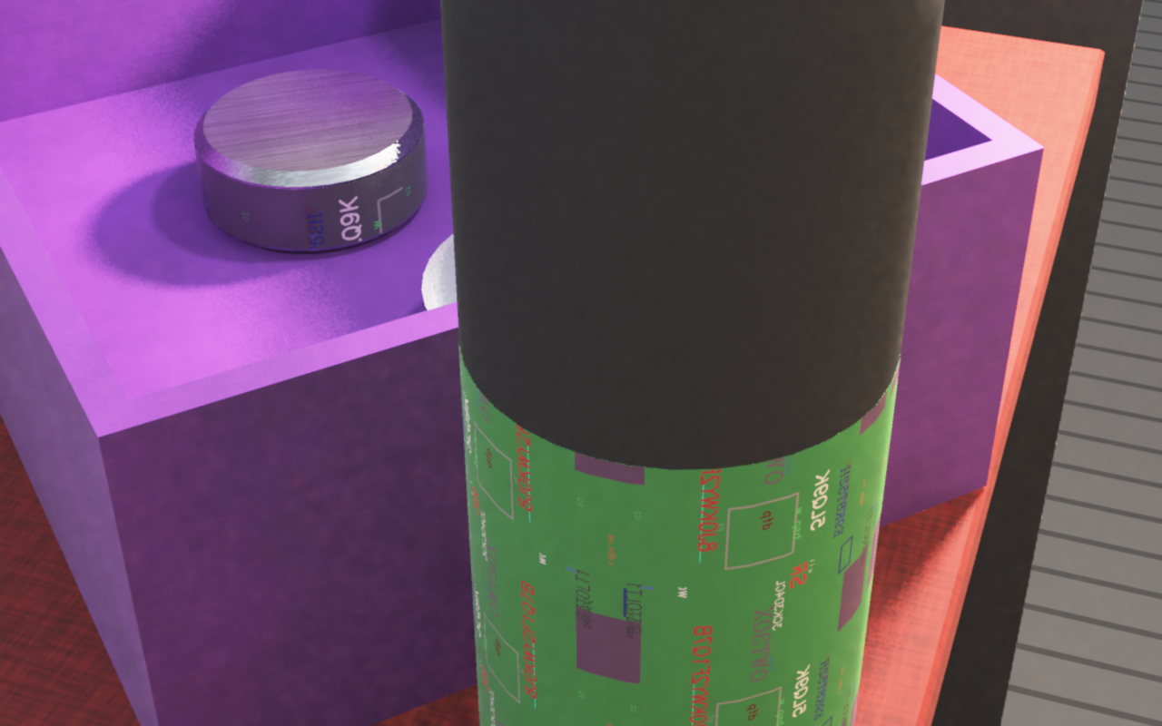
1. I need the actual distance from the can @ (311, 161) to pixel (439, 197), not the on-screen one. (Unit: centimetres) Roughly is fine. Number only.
6
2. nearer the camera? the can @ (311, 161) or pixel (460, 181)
pixel (460, 181)
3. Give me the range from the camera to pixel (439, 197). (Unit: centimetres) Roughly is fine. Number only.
69
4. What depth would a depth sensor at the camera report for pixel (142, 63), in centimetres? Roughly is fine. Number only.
76
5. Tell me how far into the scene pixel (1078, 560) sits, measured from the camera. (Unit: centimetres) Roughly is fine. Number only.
173
